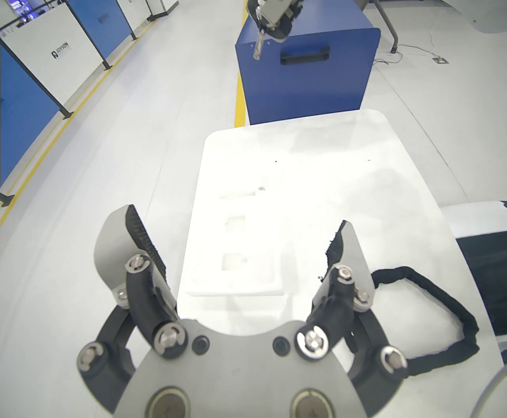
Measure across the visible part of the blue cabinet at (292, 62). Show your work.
Physical span ≈ 40.6 cm
Edge pixels: (238, 62), (373, 62)
Span in pixels = 373 − 238 = 135 px
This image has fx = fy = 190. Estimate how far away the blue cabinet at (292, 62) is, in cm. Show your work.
Distance = focal length × physical span ÷ span in pixels = 190 × 40.6 ÷ 135 = 57.1 cm
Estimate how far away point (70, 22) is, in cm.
245.3
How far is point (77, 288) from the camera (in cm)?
115.9
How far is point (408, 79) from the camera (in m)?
1.590
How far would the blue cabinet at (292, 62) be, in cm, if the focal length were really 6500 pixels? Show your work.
Distance = focal length × physical span ÷ span in pixels = 6500 × 40.6 ÷ 135 = 1954.8 cm
